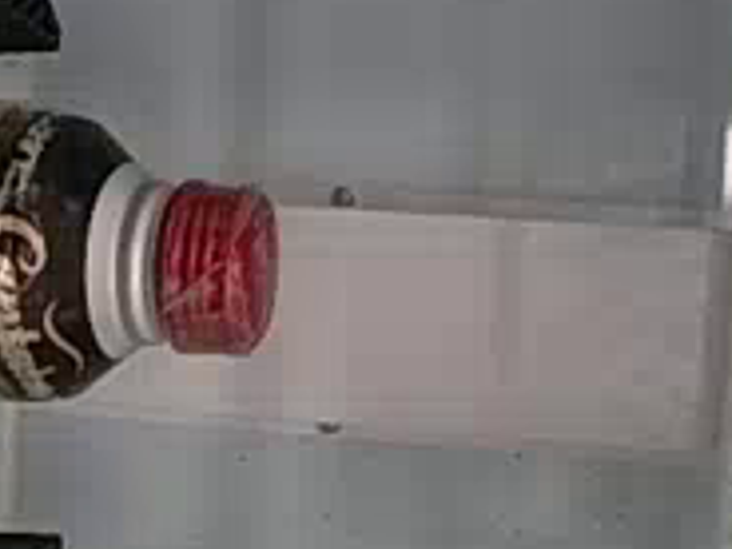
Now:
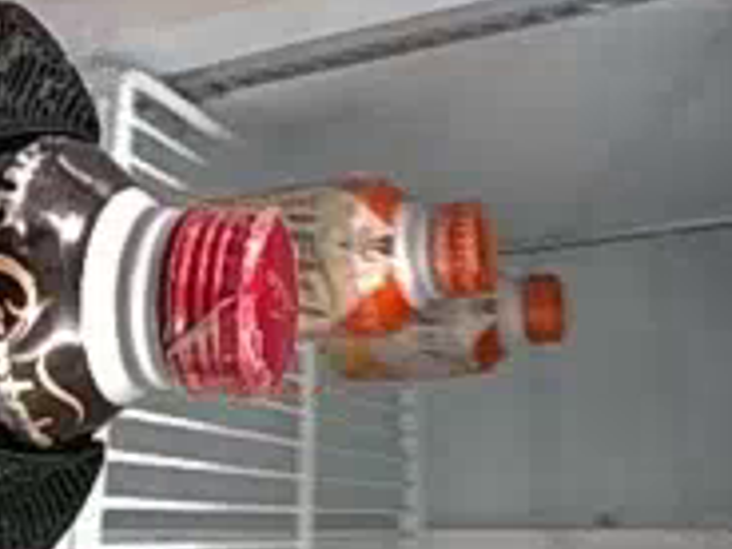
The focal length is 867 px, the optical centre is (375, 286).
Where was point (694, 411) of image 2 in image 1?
[511, 21]
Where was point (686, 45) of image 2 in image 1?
out of view
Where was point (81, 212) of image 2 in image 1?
moved
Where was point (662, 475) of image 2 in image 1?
[444, 123]
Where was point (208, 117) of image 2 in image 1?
out of view
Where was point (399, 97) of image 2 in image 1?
out of view
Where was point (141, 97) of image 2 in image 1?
out of view
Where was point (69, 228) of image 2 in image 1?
moved
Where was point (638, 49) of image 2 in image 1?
out of view
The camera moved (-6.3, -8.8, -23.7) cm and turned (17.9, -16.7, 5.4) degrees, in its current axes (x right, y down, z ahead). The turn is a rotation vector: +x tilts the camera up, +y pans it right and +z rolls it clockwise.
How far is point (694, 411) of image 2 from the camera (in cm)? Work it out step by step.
In image 1: (511, 21)
Lens distortion: small
Corrected for the turn = (511, 21) rotated by (-17.9, 16.7, -5.4) degrees = (763, 266)
Shift in y = 266 - 411 = -145 px
Pixels from centre = 266 - 286 = -20 px
Depth = (focal length * move down - pixels from centre * move ahead) / shift = (867 * (-8.8) - (-20) * (-23.7)) / (-145) = (-7629.6 - 474) / (-145) = -8103.6 / (-145) = 55.9 cm
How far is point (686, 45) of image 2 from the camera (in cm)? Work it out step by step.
In image 1: out of view, so can't triangulate
Depth: about 34.7 cm
